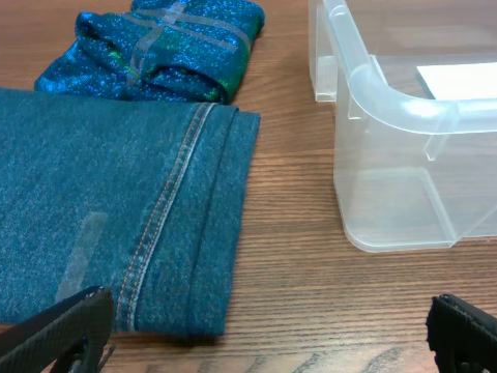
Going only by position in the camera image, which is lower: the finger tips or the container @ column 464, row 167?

In the camera image, the finger tips appear lower than the container @ column 464, row 167.

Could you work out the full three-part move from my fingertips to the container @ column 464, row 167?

0.097 m right, 0.007 m up and 0.085 m forward from the fingertips.

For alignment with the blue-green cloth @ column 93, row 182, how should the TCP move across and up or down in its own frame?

In the gripper frame, pointing the fingers straight at the blue-green cloth @ column 93, row 182 calls for a shift of 0.132 m left and 0.033 m down.

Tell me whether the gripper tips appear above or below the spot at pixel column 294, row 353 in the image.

The gripper tips appear above the spot at pixel column 294, row 353 in the image.

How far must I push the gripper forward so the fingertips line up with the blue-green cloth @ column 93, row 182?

That'd be 0.151 m.

